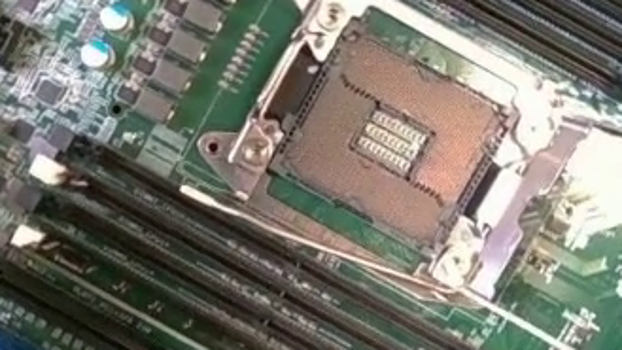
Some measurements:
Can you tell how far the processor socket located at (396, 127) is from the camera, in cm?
Its depth is about 22.8 centimeters.

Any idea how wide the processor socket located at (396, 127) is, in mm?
That'd be about 59 millimeters.

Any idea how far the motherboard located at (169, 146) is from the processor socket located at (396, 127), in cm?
roughly 7.0 centimeters

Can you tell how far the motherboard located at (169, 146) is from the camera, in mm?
Its depth is about 233 millimeters.

